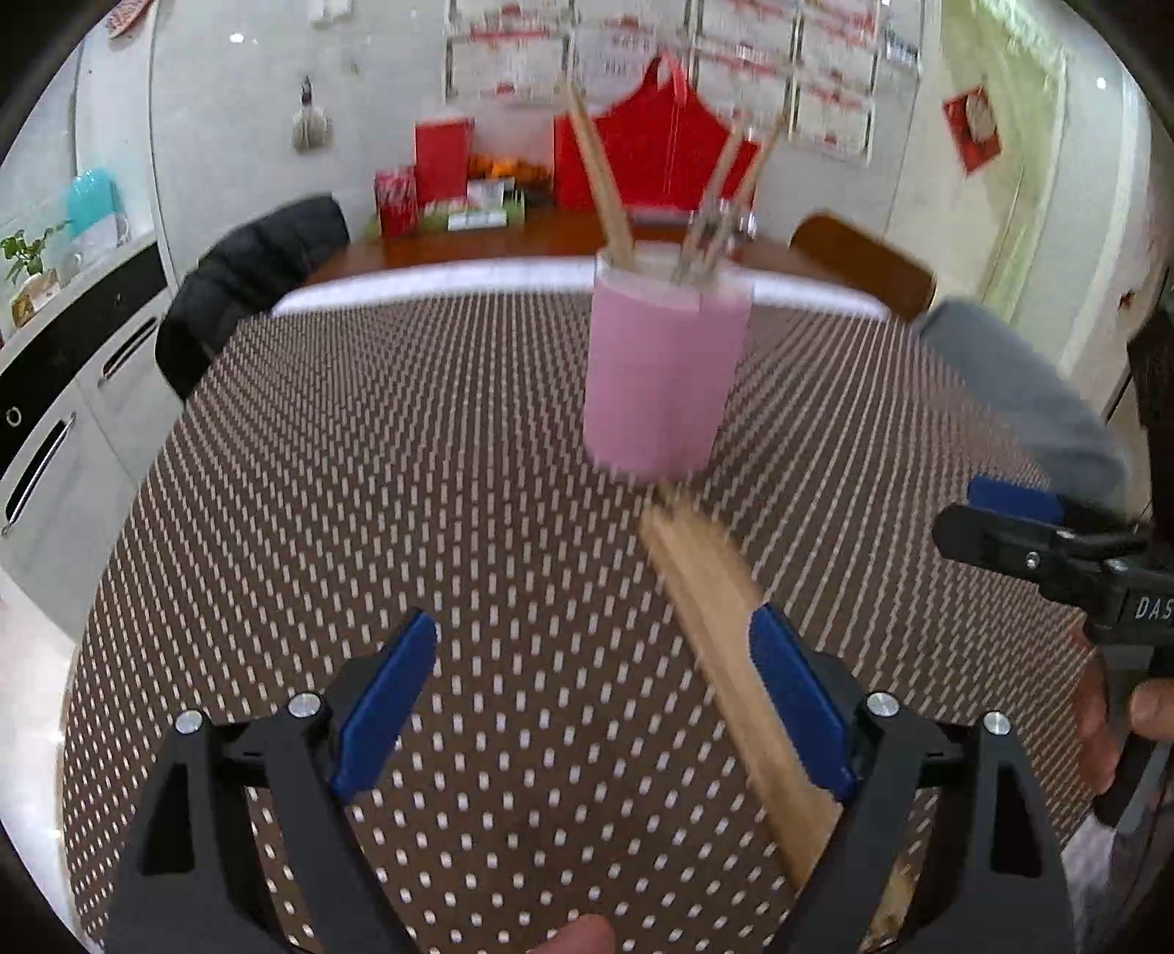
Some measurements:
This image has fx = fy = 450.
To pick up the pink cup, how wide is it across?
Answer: 3.0 in
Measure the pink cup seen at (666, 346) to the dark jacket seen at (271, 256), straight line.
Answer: 26.2 in
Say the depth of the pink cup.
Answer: 7.7 in
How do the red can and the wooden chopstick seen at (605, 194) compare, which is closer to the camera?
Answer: the wooden chopstick
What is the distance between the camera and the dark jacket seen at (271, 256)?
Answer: 19.2 in
